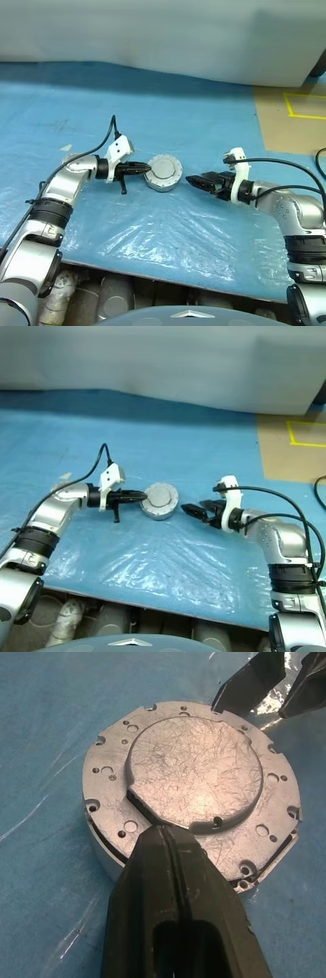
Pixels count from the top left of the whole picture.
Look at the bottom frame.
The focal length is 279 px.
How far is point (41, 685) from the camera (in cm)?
22.0
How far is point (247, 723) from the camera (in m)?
0.137
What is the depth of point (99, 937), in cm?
11.5
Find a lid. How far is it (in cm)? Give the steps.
Position in the image: (196, 777)
Opposite edges: (83, 782), (299, 805)
Apparent span = √((299 - 83)² + (805 - 782)²) = 217 px
Physical span ≈ 9.1 cm
Distance from the camera = focal length · physical span / apparent span = 279 · 9.1 / 217 = 11.7 cm
